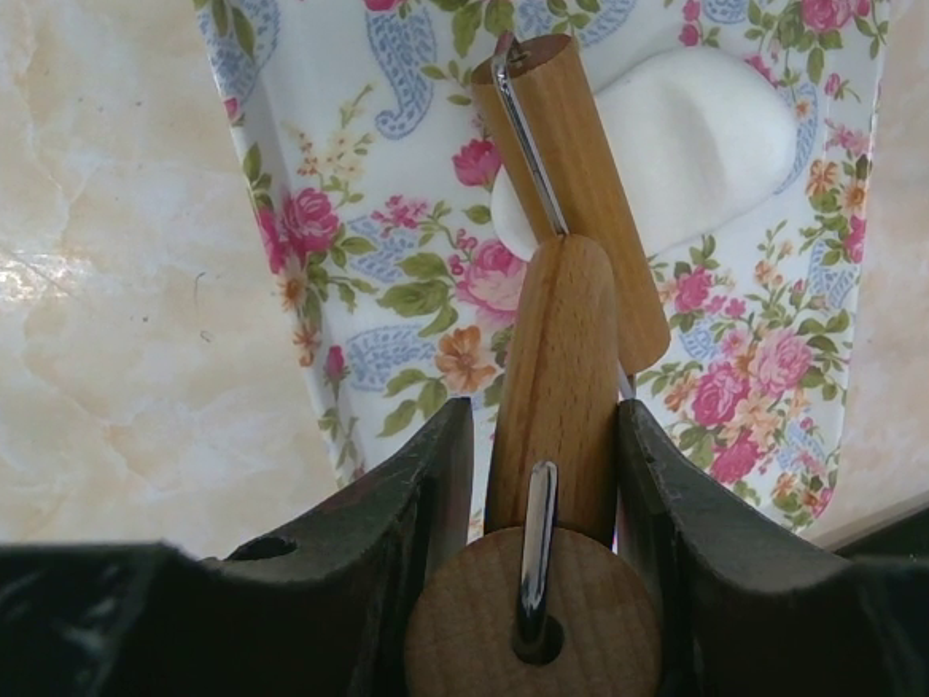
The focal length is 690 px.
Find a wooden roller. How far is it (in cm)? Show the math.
Location: (560, 346)
Endpoints: (506, 381), (615, 393)
Apparent size = √((615 - 506)² + (393 - 381)²) = 110 px
Physical size ≈ 2.2 cm
Depth = focal length × physical size / apparent size = 690 × 2.2 / 110 = 13.8 cm
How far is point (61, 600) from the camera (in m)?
0.03
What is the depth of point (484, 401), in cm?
24.2
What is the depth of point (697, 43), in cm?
22.4
